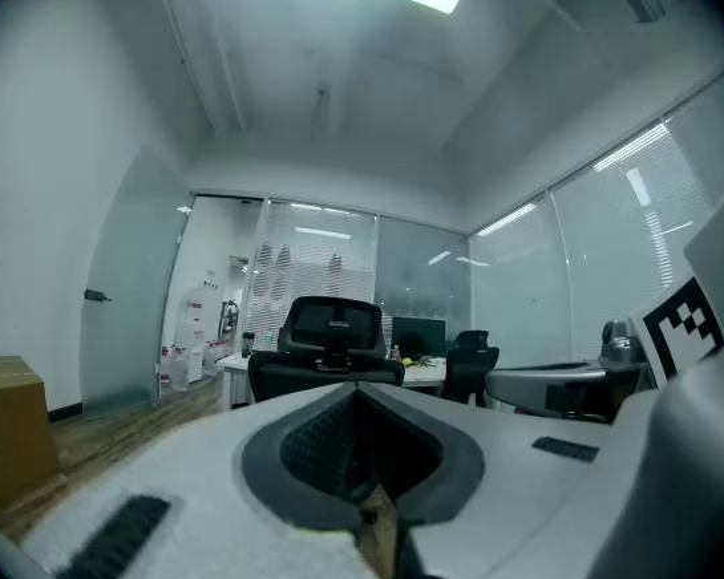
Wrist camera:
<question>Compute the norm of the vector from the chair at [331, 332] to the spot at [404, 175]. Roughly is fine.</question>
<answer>2.6 m.</answer>
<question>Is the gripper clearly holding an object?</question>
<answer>No, nothing is clearly held in the gripper.</answer>
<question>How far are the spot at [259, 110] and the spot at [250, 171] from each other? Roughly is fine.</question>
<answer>1.0 m.</answer>
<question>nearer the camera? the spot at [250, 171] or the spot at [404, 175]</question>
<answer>The spot at [250, 171].</answer>
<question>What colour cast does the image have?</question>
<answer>The image has a cool, bluish-green cast.</answer>
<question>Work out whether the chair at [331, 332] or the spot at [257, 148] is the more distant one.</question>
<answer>The spot at [257, 148].</answer>
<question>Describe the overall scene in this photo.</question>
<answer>This is a wide-angle view of an office with glass partitions, blinds and an open frosted glass door. Black office chairs and desks stand in the middle, with a dark monitor on one desk. A cardboard box sits at the left edge, and part of a black-and-white square marker shows on the right.</answer>
